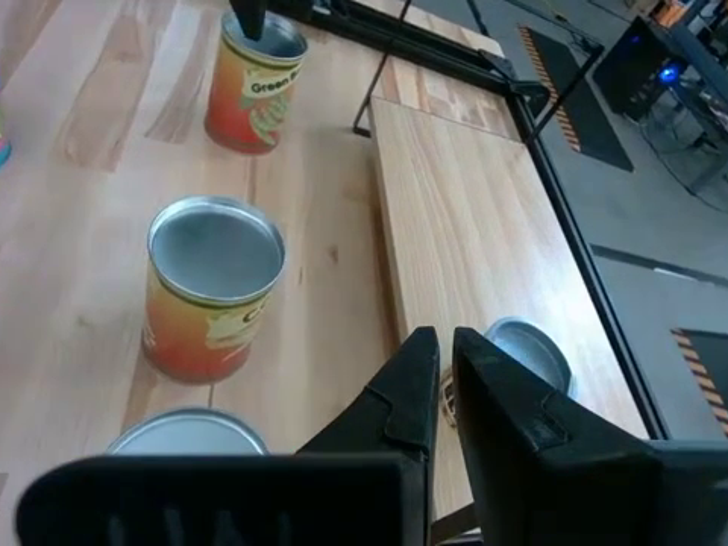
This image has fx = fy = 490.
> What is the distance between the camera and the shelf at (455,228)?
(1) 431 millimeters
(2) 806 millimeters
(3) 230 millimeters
1
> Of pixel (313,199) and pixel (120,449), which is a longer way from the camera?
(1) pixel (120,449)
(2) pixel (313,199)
2
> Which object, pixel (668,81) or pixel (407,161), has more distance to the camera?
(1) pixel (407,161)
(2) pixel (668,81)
2
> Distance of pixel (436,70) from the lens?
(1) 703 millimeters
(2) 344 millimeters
1
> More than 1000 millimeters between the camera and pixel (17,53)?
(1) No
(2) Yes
1
